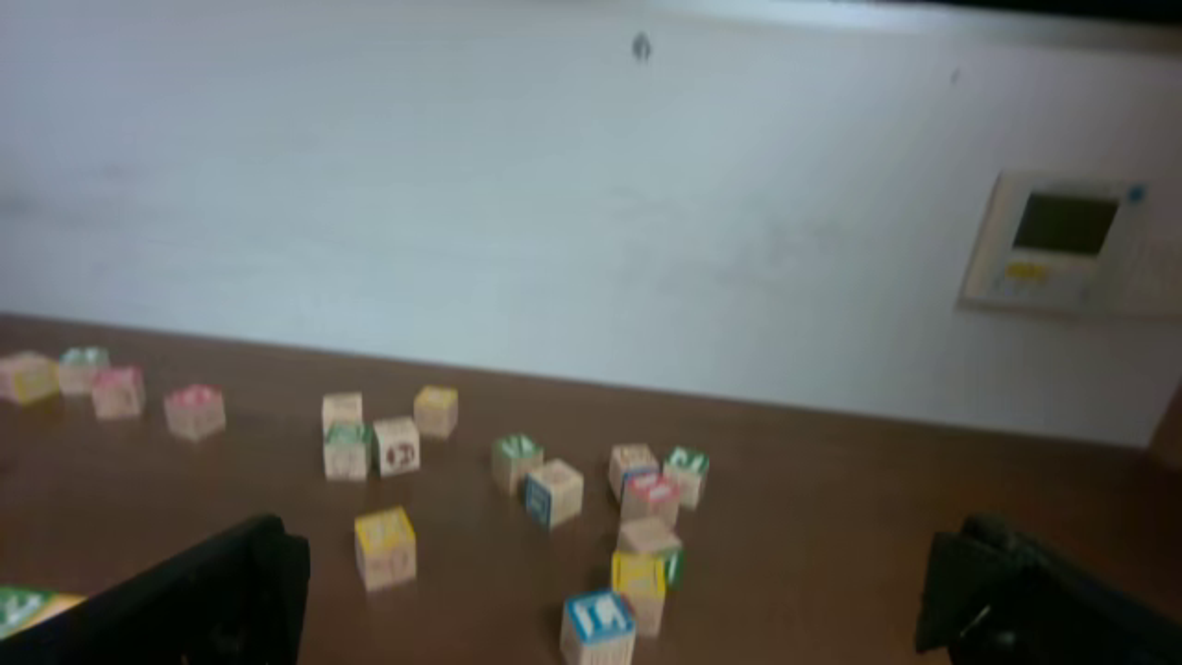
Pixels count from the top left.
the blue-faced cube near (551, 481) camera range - 42.5 cm.
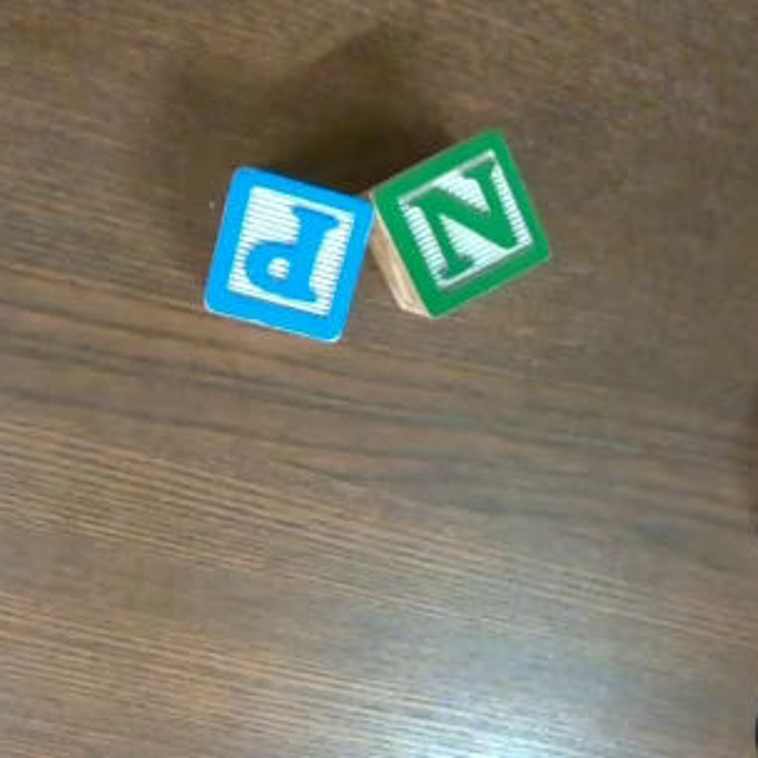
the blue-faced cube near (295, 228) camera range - 16.7 cm.
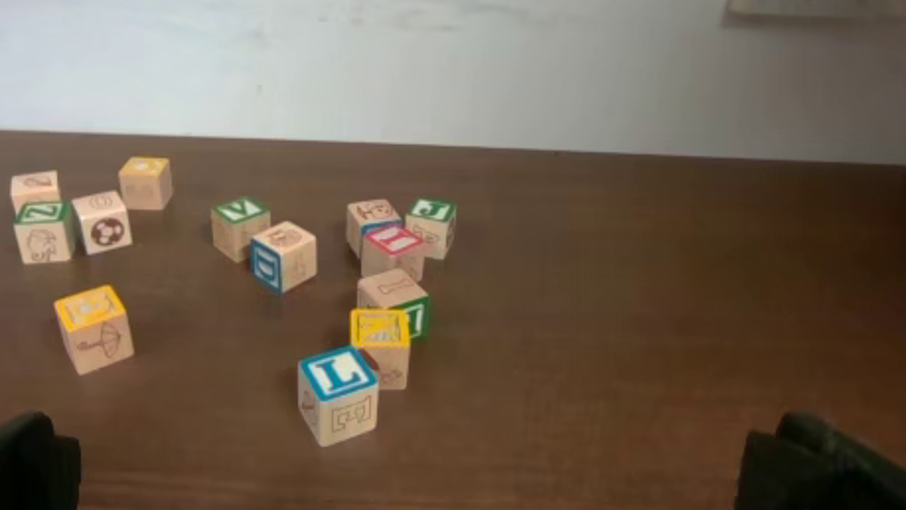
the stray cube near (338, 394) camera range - 29.3 cm.
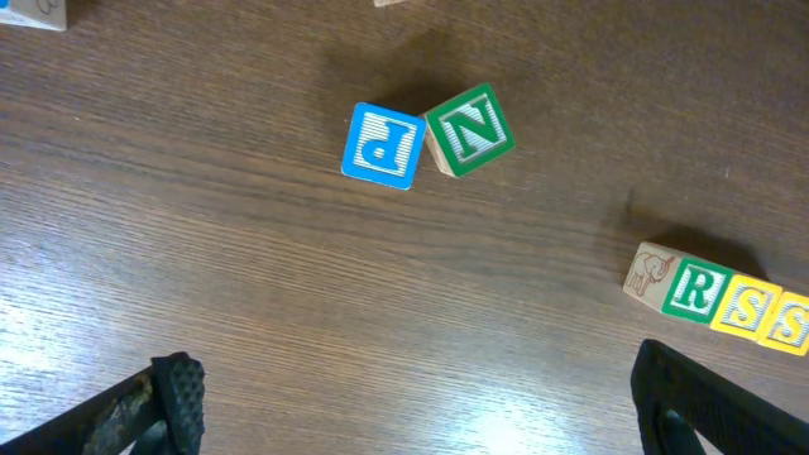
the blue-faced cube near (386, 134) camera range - 16.9 cm.
